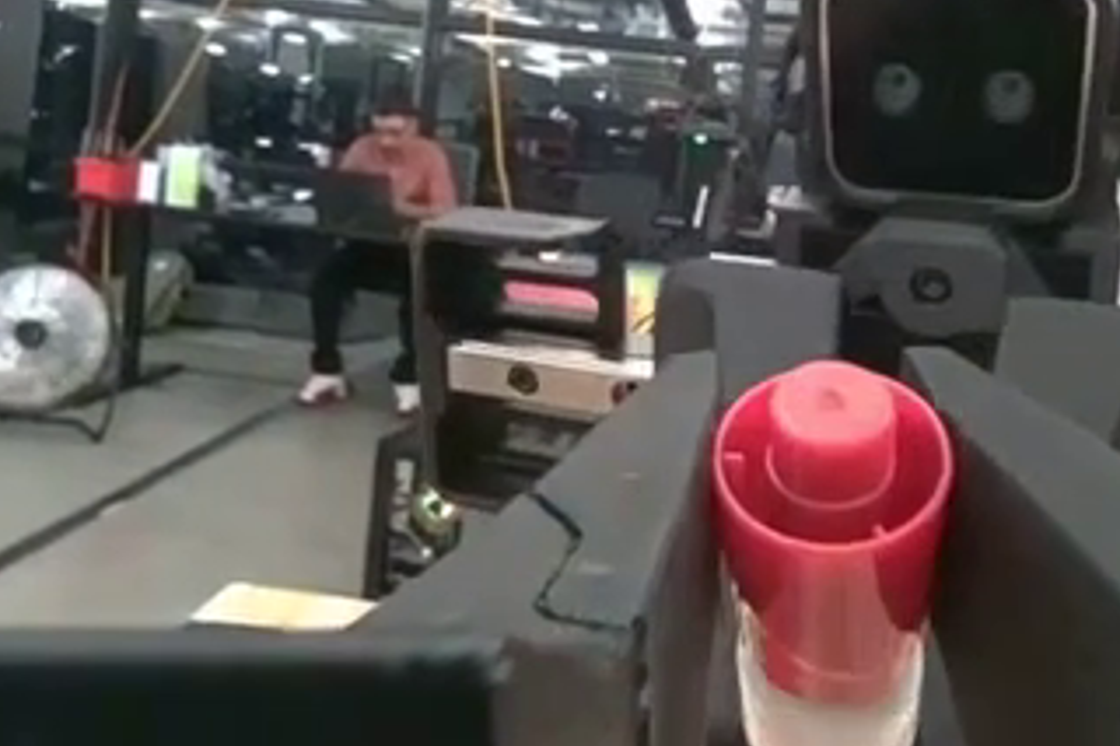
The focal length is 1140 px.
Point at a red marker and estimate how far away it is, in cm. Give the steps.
Position in the image: (831, 478)
Opposite edges: (740, 595), (929, 595)
Size in pixels = 929 - 740 = 189 px
True size ≈ 1.5 cm
Depth = focal length · true size / size in pixels = 1140 · 1.5 / 189 = 9.0 cm
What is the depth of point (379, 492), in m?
2.484
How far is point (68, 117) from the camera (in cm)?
466.0
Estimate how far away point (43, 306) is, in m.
3.739
